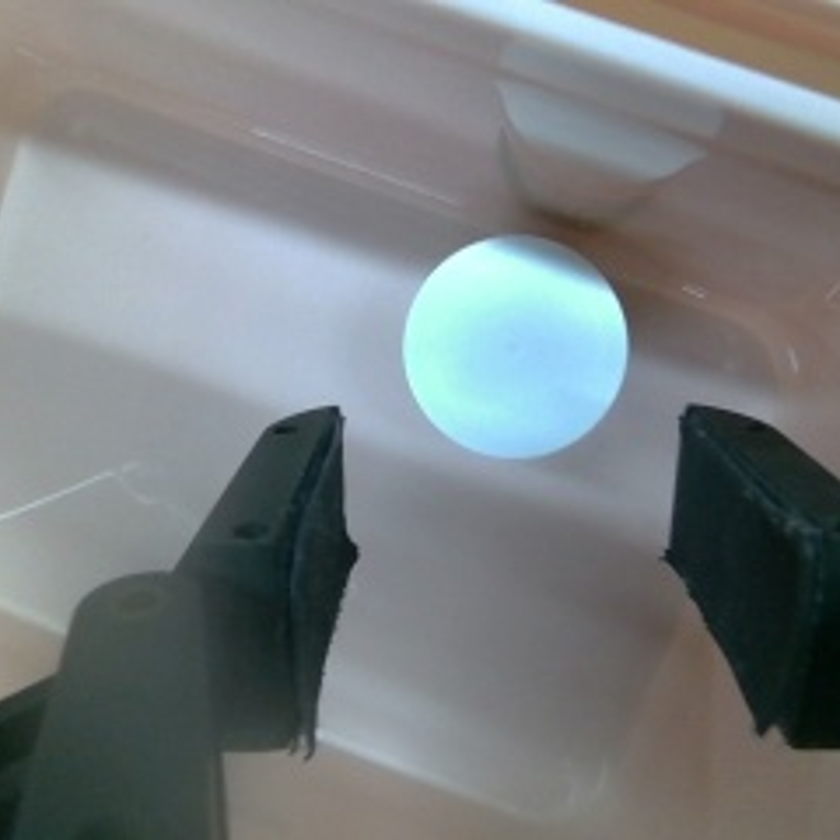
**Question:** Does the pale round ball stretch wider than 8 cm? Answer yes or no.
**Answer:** No

